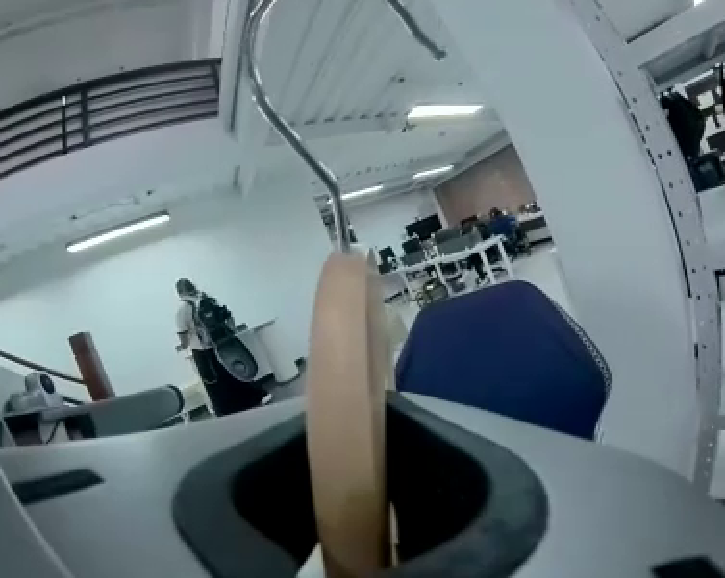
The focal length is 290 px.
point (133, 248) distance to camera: 10 feet
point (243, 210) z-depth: 12 feet
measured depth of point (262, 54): 5 feet
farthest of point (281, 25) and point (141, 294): point (141, 294)
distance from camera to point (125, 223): 9 feet
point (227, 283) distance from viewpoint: 12 feet
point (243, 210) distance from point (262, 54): 9 feet
